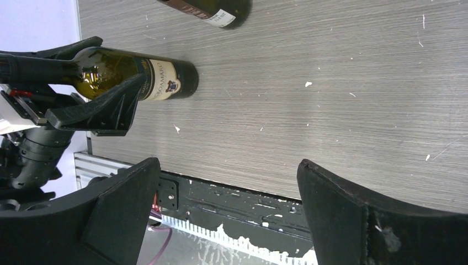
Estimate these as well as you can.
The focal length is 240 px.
Does the TCP fall short of the wine bottle near x=101, y=66 after 0.1 m along its heading?
yes
Does the wine bottle near x=101, y=66 lie on the left-hand or right-hand side of the gripper?
left
